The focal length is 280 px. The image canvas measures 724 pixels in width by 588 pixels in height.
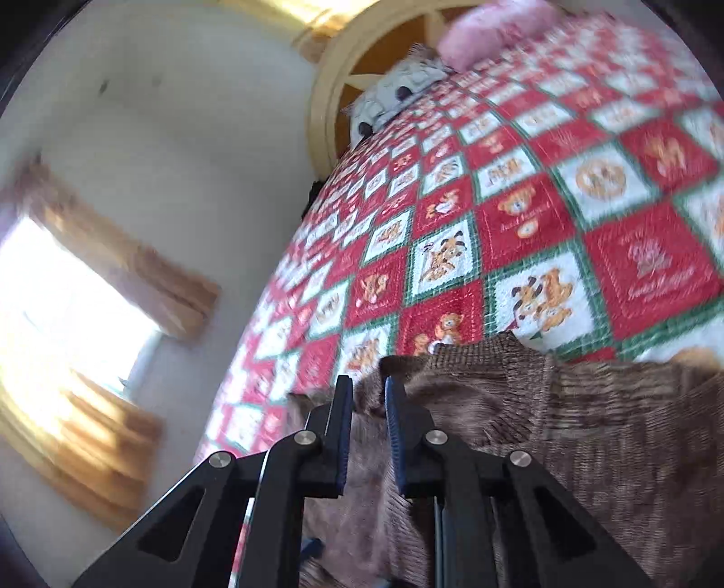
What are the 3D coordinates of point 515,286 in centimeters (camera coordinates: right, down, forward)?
(11.3, -1.8, 18.6)

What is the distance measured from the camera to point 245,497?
6.2 cm

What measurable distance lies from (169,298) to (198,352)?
34.5 cm

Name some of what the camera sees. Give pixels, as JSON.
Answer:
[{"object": "sweater", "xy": [610, 429]}]

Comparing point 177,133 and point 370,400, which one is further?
point 177,133

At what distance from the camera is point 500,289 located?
0.644 feet

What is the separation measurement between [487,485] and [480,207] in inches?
10.63

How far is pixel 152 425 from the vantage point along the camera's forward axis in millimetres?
1021

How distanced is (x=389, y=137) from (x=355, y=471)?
95.9 cm

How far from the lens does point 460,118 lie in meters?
0.448

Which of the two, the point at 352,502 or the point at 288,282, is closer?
the point at 352,502

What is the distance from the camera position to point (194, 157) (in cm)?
154.6

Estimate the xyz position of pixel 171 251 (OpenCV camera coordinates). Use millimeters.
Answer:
(-1148, -351, 1321)

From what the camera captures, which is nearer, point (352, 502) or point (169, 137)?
point (352, 502)

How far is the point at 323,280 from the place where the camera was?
476mm

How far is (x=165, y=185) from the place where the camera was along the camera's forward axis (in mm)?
1356

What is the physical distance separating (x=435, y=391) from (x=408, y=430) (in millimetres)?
110

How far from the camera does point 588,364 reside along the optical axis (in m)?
0.112
